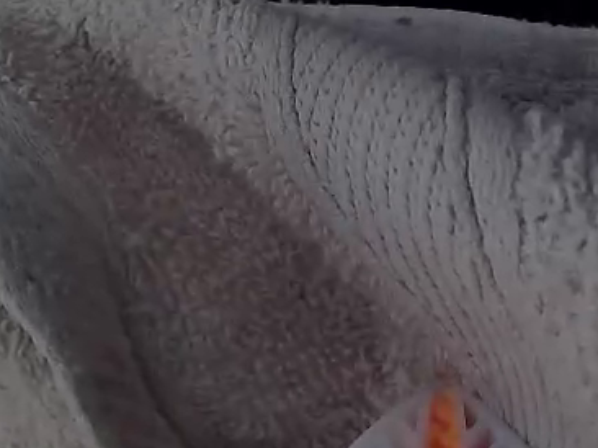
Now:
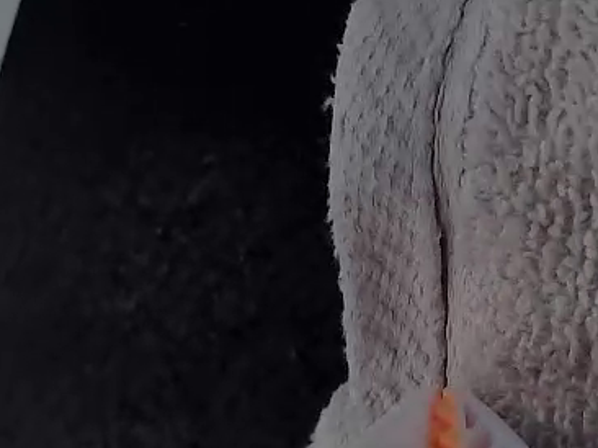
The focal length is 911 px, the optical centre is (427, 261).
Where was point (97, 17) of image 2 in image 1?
out of view
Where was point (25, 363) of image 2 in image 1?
out of view
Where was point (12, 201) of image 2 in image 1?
out of view
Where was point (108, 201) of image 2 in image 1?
out of view
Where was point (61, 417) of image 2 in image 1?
out of view
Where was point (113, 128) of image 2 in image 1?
out of view
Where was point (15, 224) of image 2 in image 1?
out of view
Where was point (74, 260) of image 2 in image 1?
out of view
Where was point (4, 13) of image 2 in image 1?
out of view
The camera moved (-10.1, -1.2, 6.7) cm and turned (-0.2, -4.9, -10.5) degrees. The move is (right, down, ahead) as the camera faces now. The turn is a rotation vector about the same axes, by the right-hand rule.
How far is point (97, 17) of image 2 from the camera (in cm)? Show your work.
In image 1: out of view, so can't triangulate
Depth ≈ 26.7 cm
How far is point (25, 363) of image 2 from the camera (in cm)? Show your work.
In image 1: out of view, so can't triangulate
Depth ≈ 27.4 cm
